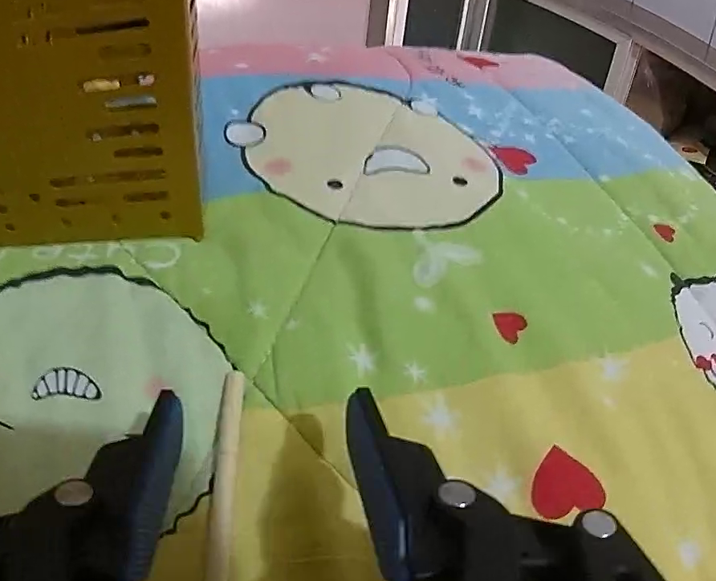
From the viewpoint of this photo, the surface at (420, 493) is 8.4 centimetres away.
The surface at (401, 70) and the surface at (349, 546) sit about 31.6 centimetres from each other.
From the viewpoint of this photo, the surface at (233, 318) is 17.3 centimetres away.
The distance between the lens and the surface at (140, 480) is 7.9 centimetres.
